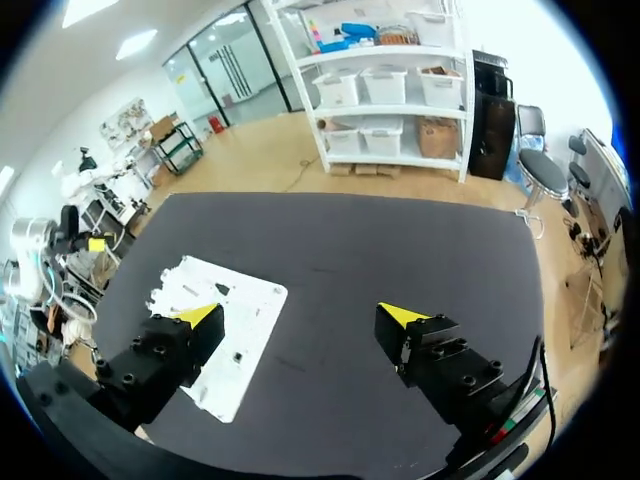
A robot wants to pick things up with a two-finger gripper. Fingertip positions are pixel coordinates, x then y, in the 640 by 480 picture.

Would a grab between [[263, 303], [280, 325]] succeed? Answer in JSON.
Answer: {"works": true}

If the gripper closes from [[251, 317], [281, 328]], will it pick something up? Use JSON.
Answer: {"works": true}

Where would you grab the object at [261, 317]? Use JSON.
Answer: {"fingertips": [[261, 340], [274, 294]]}

